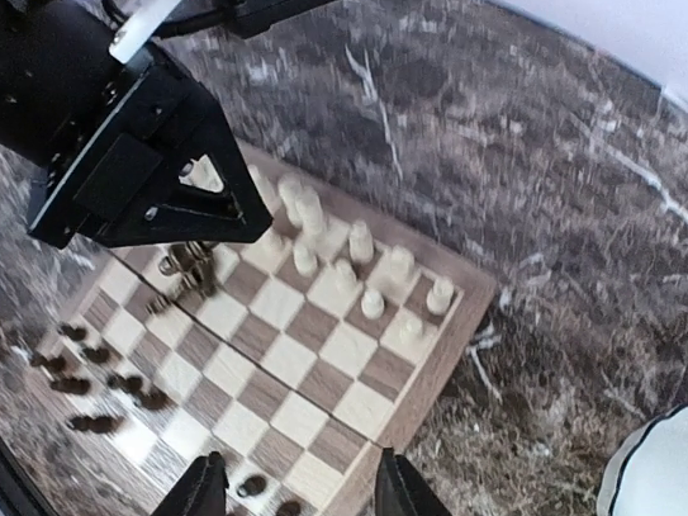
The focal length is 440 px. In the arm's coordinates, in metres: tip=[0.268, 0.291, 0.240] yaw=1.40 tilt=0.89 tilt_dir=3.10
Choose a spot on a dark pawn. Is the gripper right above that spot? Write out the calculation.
Dark pawn: pixel (289, 511)
Going straight down, the gripper lands at: (346, 454)
Error right in the picture ≈ -0.038 m
Error up in the picture ≈ -0.039 m
Picture right, in the arm's axes = (cos(yaw), sin(yaw)) = (cos(1.40), sin(1.40)) = (0.170, 0.985)
Picture up, in the arm's axes = (-sin(yaw), cos(yaw)) = (-0.985, 0.170)
Move = error right × picture right + error up × picture up = -0.038 × (0.170, 0.985) + (-0.039) × (-0.985, 0.170) = (0.032, -0.044) m
Goal = tip + move = (0.268, 0.291) + (0.032, -0.044) = (0.300, 0.247) m
Distance to move = √(0.032² + (-0.044)²) = 0.054 m
Lined up (within 0.02 m)? 0.054 ≥ 0.02, so no
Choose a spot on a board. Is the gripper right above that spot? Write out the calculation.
Board: pixel (280, 380)
Going straight down, the gripper lands at: (346, 454)
Error right in the picture ≈ -0.045 m
Error up in the picture ≈ 0.052 m
Picture right, in the arm's axes = (cos(yaw), sin(yaw)) = (cos(1.40), sin(1.40)) = (0.170, 0.985)
Picture up, in the arm's axes = (-sin(yaw), cos(yaw)) = (-0.985, 0.170)
Move = error right × picture right + error up × picture up = -0.045 × (0.170, 0.985) + 0.052 × (-0.985, 0.170) = (-0.059, -0.035) m
Goal = tip + move = (0.268, 0.291) + (-0.059, -0.035) = (0.209, 0.256) m
Distance to move = √((-0.059)² + (-0.035)²) = 0.069 m
Lined up (within 0.02 m)? 0.069 ≥ 0.02, so no
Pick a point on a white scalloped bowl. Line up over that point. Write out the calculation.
White scalloped bowl: pixel (635, 514)
Going straight down, the gripper lands at: (346, 454)
Error right in the picture ≈ 0.208 m
Error up in the picture ≈ -0.073 m
Picture right, in the arm's axes = (cos(yaw), sin(yaw)) = (cos(1.40), sin(1.40)) = (0.170, 0.985)
Picture up, in the arm's axes = (-sin(yaw), cos(yaw)) = (-0.985, 0.170)
Move = error right × picture right + error up × picture up = 0.208 × (0.170, 0.985) + (-0.073) × (-0.985, 0.170) = (0.107, 0.192) m
Goal = tip + move = (0.268, 0.291) + (0.107, 0.192) = (0.375, 0.483) m
Distance to move = √(0.107² + 0.192²) = 0.220 m
Lined up already (within 0.02 m)? 0.220 ≥ 0.02, so no
